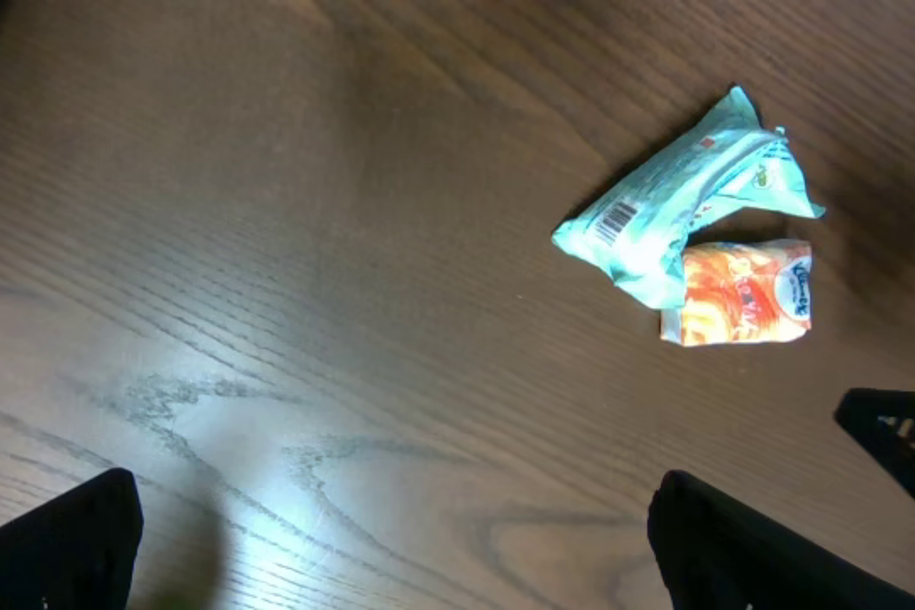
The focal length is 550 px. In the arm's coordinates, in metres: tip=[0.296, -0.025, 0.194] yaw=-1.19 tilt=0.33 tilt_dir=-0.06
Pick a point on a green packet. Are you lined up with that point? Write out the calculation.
Green packet: pixel (726, 170)
Where the gripper would land: (336, 310)
Error right in the image ≈ 0.183 m
Error up in the image ≈ 0.074 m
Image right, in the arm's axes = (cos(yaw), sin(yaw)) = (cos(-1.19), sin(-1.19)) = (0.372, -0.928)
Image up, in the arm's axes = (-sin(yaw), cos(yaw)) = (0.928, 0.372)
Move = error right × image right + error up × image up = 0.183 × (0.372, -0.928) + 0.074 × (0.928, 0.372) = (0.137, -0.142) m
Target = tip + move = (0.296, -0.025) + (0.137, -0.142) = (0.433, -0.167) m
Distance to move = √(0.137² + (-0.142)²) = 0.197 m
Lined up (within 0.02 m)? 0.197 ≥ 0.02, so no
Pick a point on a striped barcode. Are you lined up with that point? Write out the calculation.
Striped barcode: pixel (621, 212)
Where the gripper would land: (336, 310)
Error right in the image ≈ 0.142 m
Error up in the image ≈ 0.054 m
Image right, in the arm's axes = (cos(yaw), sin(yaw)) = (cos(-1.19), sin(-1.19)) = (0.372, -0.928)
Image up, in the arm's axes = (-sin(yaw), cos(yaw)) = (0.928, 0.372)
Move = error right × image right + error up × image up = 0.142 × (0.372, -0.928) + 0.054 × (0.928, 0.372) = (0.103, -0.112) m
Target = tip + move = (0.296, -0.025) + (0.103, -0.112) = (0.399, -0.137) m
Distance to move = √(0.103² + (-0.112)²) = 0.152 m
Lined up (within 0.02 m)? 0.152 ≥ 0.02, so no
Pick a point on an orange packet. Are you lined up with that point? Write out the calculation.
Orange packet: pixel (749, 280)
Where the gripper would land: (336, 310)
Error right in the image ≈ 0.217 m
Error up in the image ≈ 0.020 m
Image right, in the arm's axes = (cos(yaw), sin(yaw)) = (cos(-1.19), sin(-1.19)) = (0.372, -0.928)
Image up, in the arm's axes = (-sin(yaw), cos(yaw)) = (0.928, 0.372)
Move = error right × image right + error up × image up = 0.217 × (0.372, -0.928) + 0.020 × (0.928, 0.372) = (0.099, -0.194) m
Target = tip + move = (0.296, -0.025) + (0.099, -0.194) = (0.395, -0.219) m
Distance to move = √(0.099² + (-0.194)²) = 0.218 m
Lined up (within 0.02 m)? 0.218 ≥ 0.02, so no
